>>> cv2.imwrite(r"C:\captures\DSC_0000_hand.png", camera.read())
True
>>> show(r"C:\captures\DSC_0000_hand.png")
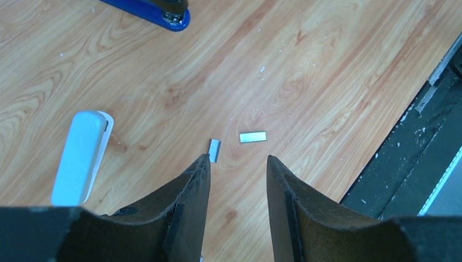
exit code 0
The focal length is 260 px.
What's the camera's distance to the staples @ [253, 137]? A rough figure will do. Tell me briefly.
Close to 14 inches.
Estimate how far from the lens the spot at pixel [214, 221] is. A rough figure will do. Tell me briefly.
Approximately 13 inches.
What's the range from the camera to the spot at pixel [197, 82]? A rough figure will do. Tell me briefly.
Approximately 13 inches.
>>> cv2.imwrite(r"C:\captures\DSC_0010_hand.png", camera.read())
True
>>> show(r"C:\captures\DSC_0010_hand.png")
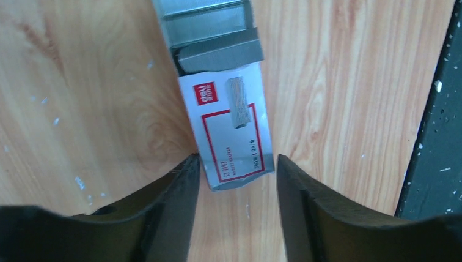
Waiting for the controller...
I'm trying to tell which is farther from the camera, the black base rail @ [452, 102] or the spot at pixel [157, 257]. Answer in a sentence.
The black base rail @ [452, 102] is more distant.
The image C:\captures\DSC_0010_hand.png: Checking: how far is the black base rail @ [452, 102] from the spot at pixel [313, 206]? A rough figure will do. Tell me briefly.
Around 6 inches, point to point.
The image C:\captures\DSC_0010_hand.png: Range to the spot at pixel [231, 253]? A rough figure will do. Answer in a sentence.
That's 8 inches.
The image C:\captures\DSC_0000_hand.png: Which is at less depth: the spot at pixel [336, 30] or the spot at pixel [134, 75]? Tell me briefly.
The spot at pixel [134, 75], I think.
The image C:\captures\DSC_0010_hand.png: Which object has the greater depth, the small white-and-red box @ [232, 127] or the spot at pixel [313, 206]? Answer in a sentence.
I'd go with the small white-and-red box @ [232, 127].
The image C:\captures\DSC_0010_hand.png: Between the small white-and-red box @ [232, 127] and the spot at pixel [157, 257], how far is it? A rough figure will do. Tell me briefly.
Close to 3 inches.
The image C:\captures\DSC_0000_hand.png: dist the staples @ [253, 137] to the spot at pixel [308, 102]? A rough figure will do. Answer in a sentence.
The distance is about 4 inches.
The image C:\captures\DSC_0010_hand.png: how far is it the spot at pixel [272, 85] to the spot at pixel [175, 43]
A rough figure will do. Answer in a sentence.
I get 2 inches.
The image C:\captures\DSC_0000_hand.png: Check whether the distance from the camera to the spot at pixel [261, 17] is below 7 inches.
Nope
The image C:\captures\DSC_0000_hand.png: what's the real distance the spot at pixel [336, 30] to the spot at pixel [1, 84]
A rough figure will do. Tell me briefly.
Best guess: 17 inches.
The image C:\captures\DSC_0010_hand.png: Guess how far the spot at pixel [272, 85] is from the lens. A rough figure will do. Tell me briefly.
Depth: 6 inches.
